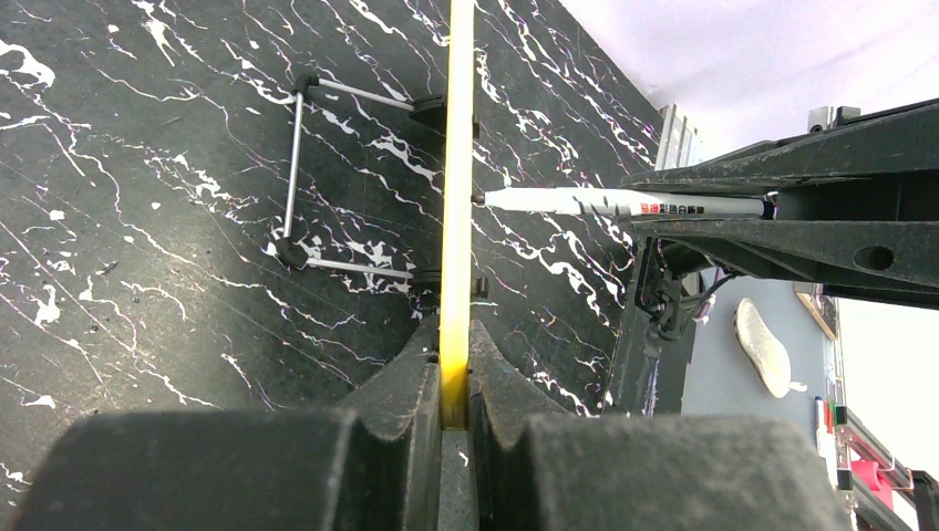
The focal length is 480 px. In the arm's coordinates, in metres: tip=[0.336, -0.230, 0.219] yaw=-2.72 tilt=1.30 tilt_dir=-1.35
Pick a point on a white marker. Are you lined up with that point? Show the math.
White marker: pixel (571, 201)
Where the gripper would land, going straight down: (271, 387)
Error right in the image ~ 0.041 m
Error up in the image ~ 0.051 m
Image right, in the arm's axes = (cos(yaw), sin(yaw)) = (cos(-2.72), sin(-2.72)) = (-0.912, -0.409)
Image up, in the arm's axes = (-sin(yaw), cos(yaw)) = (0.409, -0.912)
Move = error right * image right + error up * image up = 0.041 * (-0.912, -0.409) + 0.051 * (0.409, -0.912) = (-0.017, -0.063) m
Goal = tip + move = (0.336, -0.230) + (-0.017, -0.063) = (0.319, -0.293) m
Length of the move = sqrt((-0.017)**2 + (-0.063)**2) = 0.065 m
Lined up (within 0.02 m)? 0.065 >= 0.02, so no
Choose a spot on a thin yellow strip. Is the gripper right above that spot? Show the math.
Thin yellow strip: pixel (457, 170)
Where the gripper would land, going straight down: (271, 387)
Error right in the image ~ -0.024 m (as if seen from straight overhead; perspective puts the point's pixel right of the landing spot)
Error up in the image ~ 0.029 m
Image right, in the arm's axes = (cos(yaw), sin(yaw)) = (cos(-2.72), sin(-2.72)) = (-0.912, -0.409)
Image up, in the arm's axes = (-sin(yaw), cos(yaw)) = (0.409, -0.912)
Move = error right * image right + error up * image up = -0.024 * (-0.912, -0.409) + 0.029 * (0.409, -0.912) = (0.034, -0.017) m
Goal = tip + move = (0.336, -0.230) + (0.034, -0.017) = (0.370, -0.247) m
Length of the move = sqrt(0.034**2 + (-0.017)**2) = 0.038 m
Lined up (within 0.02 m)? 0.038 >= 0.02, so no
